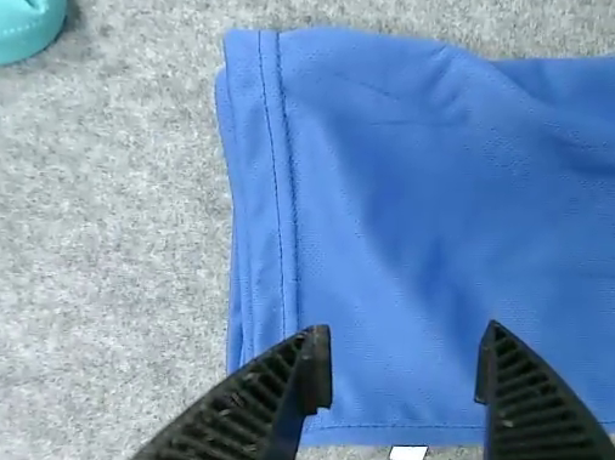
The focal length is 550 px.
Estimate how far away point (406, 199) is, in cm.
21.0
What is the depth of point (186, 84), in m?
0.199
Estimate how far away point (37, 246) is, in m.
0.203
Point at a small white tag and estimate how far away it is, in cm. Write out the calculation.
Pixel: (408, 456)
Endpoints: (389, 457), (424, 457)
Apparent size = 424 - 389 = 35 px
Actual size ~ 1.4 cm
Depth = focal length * actual size / apparent size = 550 * 1.4 / 35 = 22.0 cm
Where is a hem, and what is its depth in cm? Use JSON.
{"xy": [269, 185], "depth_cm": 20.5}
